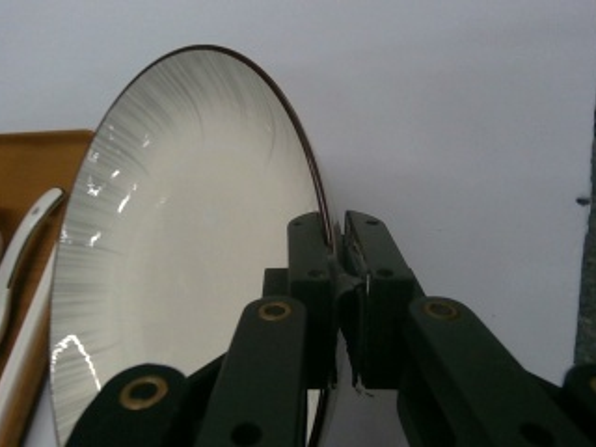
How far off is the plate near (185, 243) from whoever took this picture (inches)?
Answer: 7.8 in
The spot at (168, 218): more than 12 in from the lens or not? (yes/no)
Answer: no
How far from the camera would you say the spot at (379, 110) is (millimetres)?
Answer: 176 mm
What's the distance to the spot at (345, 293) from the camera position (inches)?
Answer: 3.3 in
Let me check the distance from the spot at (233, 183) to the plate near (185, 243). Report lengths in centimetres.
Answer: 4.1 cm
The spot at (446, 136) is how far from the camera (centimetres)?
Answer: 15.8 cm
